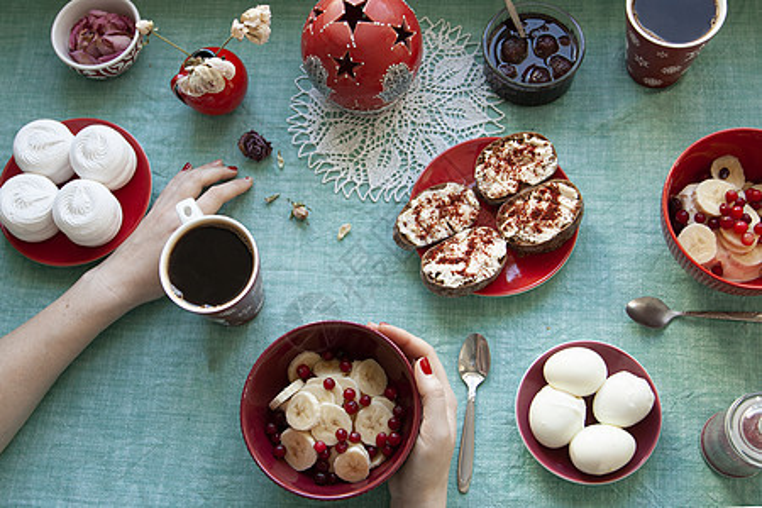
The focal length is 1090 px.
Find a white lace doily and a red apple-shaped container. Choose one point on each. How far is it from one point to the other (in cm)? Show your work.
White lace doily: at (400, 124), depth ≈ 103.1 cm
Red apple-shaped container: at (217, 97), depth ≈ 100.1 cm
Offset across the image ≈ 17.0 cm
Depth offset = 103.1 − 100.1 = 3.0 cm
Total distance = √(offset across the image² + depth offset²) = √(17.0² + 3.0²) = 17.3 cm
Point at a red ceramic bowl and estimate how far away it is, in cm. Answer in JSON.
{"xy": [278, 380], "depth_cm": 93.6}
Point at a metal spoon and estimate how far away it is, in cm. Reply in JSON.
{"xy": [471, 378], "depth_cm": 96.9}
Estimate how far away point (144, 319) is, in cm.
101.2
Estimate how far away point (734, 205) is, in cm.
95.1
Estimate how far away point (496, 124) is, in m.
1.025
